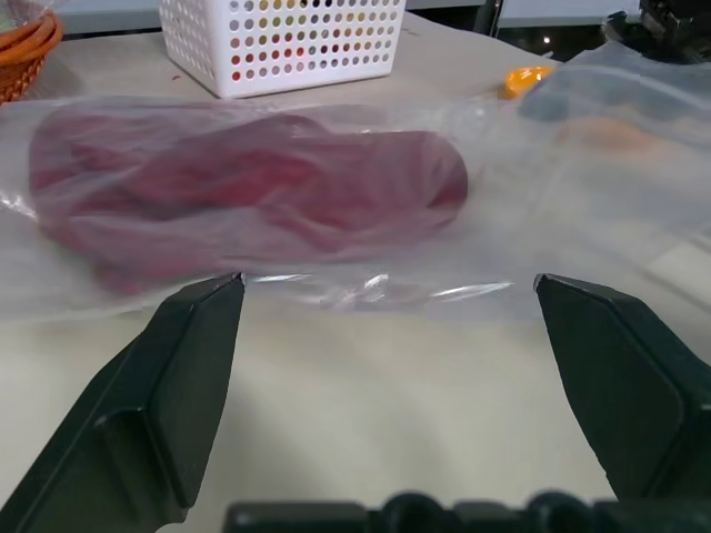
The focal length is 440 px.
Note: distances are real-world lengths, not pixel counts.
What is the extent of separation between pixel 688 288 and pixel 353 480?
243 mm

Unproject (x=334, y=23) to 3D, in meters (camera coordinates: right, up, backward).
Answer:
(-0.020, 0.250, -0.444)

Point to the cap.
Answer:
(256, 189)

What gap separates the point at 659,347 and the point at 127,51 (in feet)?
1.974

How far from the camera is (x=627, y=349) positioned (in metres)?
0.070

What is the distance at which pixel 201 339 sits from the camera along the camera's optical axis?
0.244ft

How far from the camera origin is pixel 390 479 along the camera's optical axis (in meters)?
0.162

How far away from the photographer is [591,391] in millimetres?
79

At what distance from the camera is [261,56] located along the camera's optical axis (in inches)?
16.40

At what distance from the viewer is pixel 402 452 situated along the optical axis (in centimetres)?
17.1

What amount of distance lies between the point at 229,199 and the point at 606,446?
0.605ft

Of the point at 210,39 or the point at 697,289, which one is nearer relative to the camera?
the point at 697,289

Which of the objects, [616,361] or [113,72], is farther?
[113,72]

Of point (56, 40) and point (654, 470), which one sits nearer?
point (654, 470)

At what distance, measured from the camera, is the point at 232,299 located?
91mm

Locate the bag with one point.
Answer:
[532, 200]

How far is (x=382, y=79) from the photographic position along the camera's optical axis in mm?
514

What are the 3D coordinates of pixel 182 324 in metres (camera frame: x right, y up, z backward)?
(-0.028, -0.009, -0.070)

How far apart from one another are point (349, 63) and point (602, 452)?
1.579 feet
